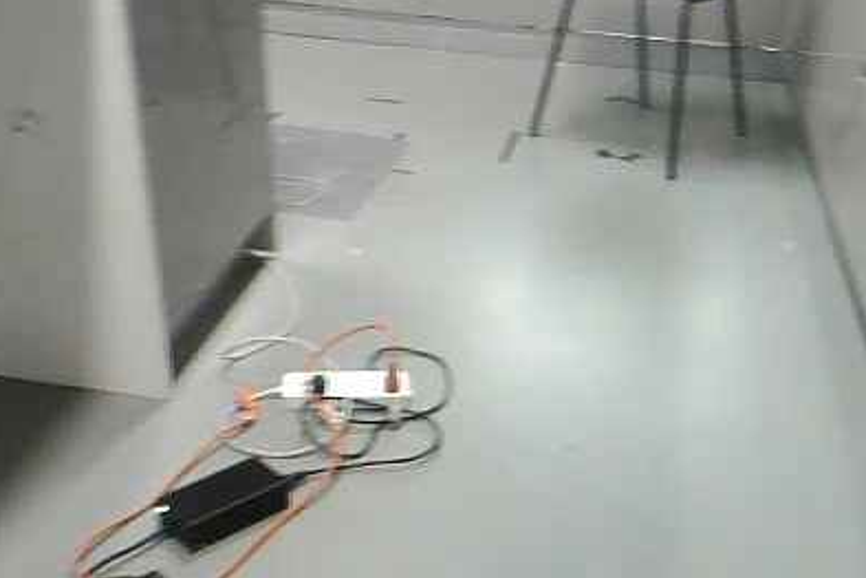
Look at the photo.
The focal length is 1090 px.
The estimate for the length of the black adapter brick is 0.18 m.
